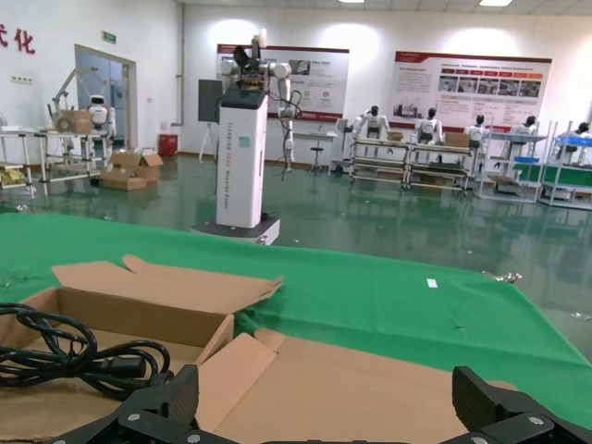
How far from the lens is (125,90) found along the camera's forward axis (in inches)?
245.11

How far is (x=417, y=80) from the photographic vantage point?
617.5cm

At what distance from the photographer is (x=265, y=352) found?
43.1 centimetres

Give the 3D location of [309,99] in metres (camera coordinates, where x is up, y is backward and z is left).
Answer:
(2.243, -6.505, -0.205)

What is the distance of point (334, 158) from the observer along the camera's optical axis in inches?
257.67

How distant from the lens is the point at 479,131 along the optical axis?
5.633 m

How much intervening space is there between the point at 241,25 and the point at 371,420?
725.5cm

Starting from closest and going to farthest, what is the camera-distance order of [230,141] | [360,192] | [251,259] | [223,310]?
[223,310] → [251,259] → [230,141] → [360,192]

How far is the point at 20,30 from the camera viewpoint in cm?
453.0

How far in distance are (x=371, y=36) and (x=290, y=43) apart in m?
1.394

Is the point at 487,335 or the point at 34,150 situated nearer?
the point at 487,335

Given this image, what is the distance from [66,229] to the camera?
2.771ft

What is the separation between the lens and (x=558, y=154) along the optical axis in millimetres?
5332

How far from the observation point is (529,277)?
112.32 inches

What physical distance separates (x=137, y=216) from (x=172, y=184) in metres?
1.573

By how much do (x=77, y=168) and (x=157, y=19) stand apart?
322.8 centimetres

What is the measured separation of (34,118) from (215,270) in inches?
221.47

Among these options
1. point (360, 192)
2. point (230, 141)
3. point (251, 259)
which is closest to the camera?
point (251, 259)

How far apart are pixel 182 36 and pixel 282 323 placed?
767.3cm

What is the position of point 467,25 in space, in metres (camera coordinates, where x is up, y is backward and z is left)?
(3.261, -5.876, -2.780)

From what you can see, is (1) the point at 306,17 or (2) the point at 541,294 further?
(1) the point at 306,17

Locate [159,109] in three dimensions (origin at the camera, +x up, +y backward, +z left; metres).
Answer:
(2.149, -6.755, 2.592)
